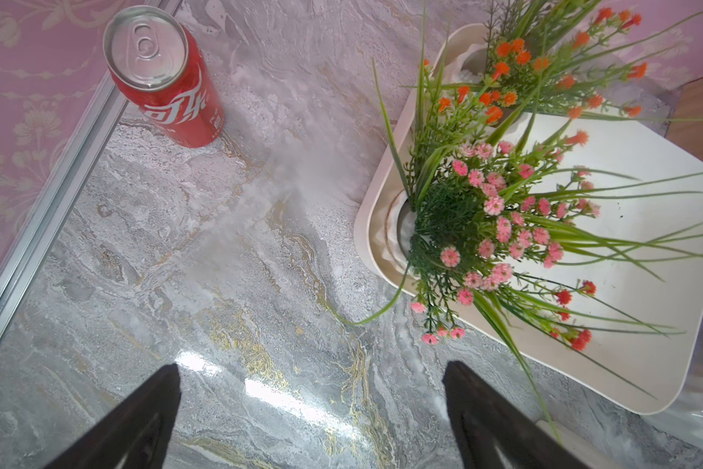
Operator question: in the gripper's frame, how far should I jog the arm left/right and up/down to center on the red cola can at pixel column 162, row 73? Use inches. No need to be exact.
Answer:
left 4 in; up 3 in
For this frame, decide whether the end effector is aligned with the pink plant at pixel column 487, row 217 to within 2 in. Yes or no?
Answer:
no
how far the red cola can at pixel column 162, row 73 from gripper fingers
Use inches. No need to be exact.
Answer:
8 in
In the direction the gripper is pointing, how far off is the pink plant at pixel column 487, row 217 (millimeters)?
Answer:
88 mm
